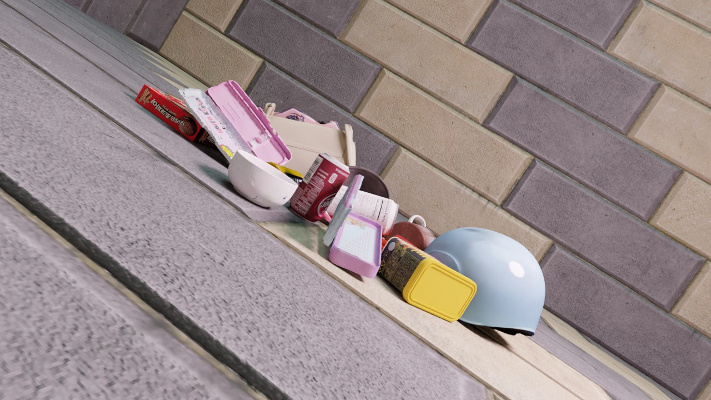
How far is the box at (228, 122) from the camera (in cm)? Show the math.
Endpoints: (179, 90), (291, 158)
Actual span ≈ 24.2 cm
Span in the image = √((291 − 179)² + (158 − 90)²) = 131 px
Focal length ≈ 510 px
Depth = focal length × actual span / span in the image = 510 × 24.2 / 131 = 94.2 cm
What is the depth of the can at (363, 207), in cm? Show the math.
Endpoints: (334, 198), (395, 219)
Actual span ≈ 12.3 cm
Span in the image = √((395 − 334)² + (219 − 198)²) = 65 px
Depth = focal length × actual span / span in the image = 510 × 12.3 / 65 = 96.5 cm
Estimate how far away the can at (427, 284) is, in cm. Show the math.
Endpoints: (381, 252), (468, 305)
Actual span ≈ 16.0 cm
Span in the image = √((468 − 381)² + (305 − 252)²) = 102 px
Depth = focal length × actual span / span in the image = 510 × 16.0 / 102 = 80.0 cm
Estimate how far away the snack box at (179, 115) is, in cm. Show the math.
Endpoints: (141, 88), (214, 142)
Actual span ≈ 17.8 cm
Span in the image = √((214 − 141)² + (142 − 88)²) = 91 px
Depth = focal length × actual span / span in the image = 510 × 17.8 / 91 = 99.8 cm
